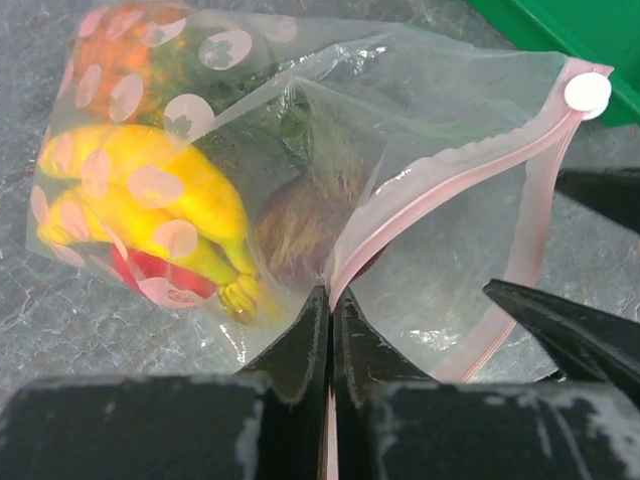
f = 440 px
Question: How far is the surface at column 55, row 295 from me, looking through this camera? A rough figure will do. Reply in plain English.
Answer: Measured from the camera, the surface at column 55, row 295 is 36cm away.

Question: Tell me how far into the scene the surface at column 567, row 275 sits, measured from the camera. A rough figure will do. Reply in plain English.
Answer: The surface at column 567, row 275 is at a depth of 38cm.

Question: depth from camera for the surface at column 615, row 296
A rough figure will do. Reply in plain English.
Answer: The distance from the camera to the surface at column 615, row 296 is 38cm.

Question: Compute the depth of the surface at column 10, row 116 in camera coordinates. A rough figure will do. Reply in plain English.
Answer: In camera coordinates, the surface at column 10, row 116 has a depth of 35cm.

Question: What's nearer the camera in this picture, the surface at column 416, row 409 or the surface at column 597, row 157? Reply in plain English.
Answer: From the camera's viewpoint, the closer of the surface at column 416, row 409 and the surface at column 597, row 157 is the surface at column 416, row 409.

Question: Work out how far the surface at column 39, row 305 is from the camera's viewpoint. A rough figure will do. Reply in plain English.
Answer: The z-distance from the camera to the surface at column 39, row 305 is 36cm.

